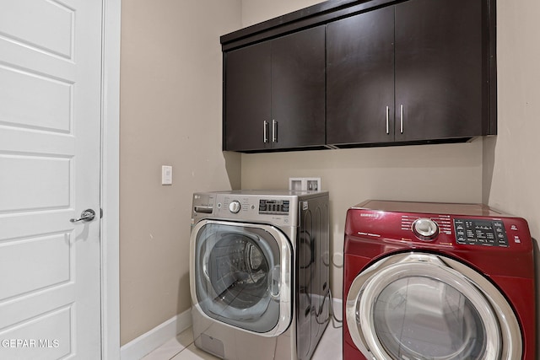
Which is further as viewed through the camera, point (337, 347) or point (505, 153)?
point (337, 347)

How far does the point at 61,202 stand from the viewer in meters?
1.25

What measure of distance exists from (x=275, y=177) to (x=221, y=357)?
4.30ft

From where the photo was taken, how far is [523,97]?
3.32 ft

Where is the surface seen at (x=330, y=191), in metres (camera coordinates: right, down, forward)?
(0.46, 0.09, 2.02)

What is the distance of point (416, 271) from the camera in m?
1.03

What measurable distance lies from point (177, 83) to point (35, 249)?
1205 mm

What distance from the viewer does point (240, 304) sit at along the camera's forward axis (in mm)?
1447

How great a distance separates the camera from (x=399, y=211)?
3.84 feet

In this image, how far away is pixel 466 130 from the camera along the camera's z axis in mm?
1361

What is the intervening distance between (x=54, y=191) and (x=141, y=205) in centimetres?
42

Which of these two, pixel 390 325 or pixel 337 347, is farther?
pixel 337 347

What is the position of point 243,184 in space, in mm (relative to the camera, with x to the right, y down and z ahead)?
(-242, 38, 2400)

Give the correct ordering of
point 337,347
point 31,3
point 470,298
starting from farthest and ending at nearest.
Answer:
point 337,347, point 31,3, point 470,298

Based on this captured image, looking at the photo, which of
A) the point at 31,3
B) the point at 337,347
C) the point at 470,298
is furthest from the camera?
the point at 337,347

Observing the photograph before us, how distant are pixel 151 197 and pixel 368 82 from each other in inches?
58.7

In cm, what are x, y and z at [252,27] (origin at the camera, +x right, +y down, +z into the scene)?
(-13, -114, 196)

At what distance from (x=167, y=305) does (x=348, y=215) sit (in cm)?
131

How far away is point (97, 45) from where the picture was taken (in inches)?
53.4

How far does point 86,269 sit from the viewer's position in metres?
1.33

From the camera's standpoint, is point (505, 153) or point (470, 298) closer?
point (470, 298)

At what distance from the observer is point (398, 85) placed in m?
1.51

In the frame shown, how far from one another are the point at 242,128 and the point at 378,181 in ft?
3.54
